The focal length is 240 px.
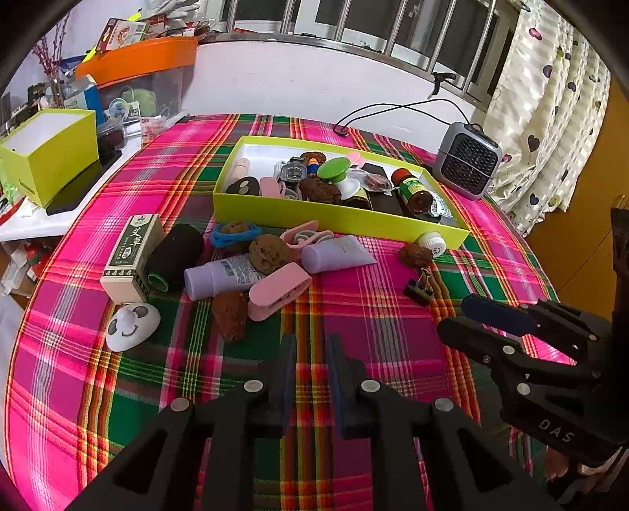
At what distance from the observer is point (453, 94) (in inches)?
19.04

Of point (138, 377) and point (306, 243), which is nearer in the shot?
point (138, 377)

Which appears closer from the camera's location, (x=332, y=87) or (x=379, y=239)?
(x=379, y=239)

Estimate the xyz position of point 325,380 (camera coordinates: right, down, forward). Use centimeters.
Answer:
(0.9, 6.7, 14.6)

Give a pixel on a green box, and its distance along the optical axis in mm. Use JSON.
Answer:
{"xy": [131, 255], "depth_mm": 137}

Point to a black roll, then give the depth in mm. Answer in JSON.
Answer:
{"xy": [174, 255], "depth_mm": 148}

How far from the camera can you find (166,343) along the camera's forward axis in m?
0.138

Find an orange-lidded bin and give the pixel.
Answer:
(138,63)

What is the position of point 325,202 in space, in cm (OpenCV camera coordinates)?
(1.2, -6.5, 20.5)

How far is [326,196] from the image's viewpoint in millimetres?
201

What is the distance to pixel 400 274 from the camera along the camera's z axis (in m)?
0.216

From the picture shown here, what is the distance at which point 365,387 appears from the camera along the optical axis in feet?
0.255

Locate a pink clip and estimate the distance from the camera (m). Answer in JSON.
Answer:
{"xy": [279, 290], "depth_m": 0.154}

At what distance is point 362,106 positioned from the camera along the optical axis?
1.774ft

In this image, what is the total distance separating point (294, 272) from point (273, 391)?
0.099 metres

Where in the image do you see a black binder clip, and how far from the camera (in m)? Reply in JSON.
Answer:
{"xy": [419, 289], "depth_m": 0.200}

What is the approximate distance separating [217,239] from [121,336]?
0.096 meters

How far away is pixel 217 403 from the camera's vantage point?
69 millimetres

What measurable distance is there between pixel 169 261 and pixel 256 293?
6.6 cm

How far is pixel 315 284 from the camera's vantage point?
0.190 metres

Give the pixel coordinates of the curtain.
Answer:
[558,98]

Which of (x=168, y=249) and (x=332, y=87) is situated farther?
(x=332, y=87)

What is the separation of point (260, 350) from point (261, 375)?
6.6 cm
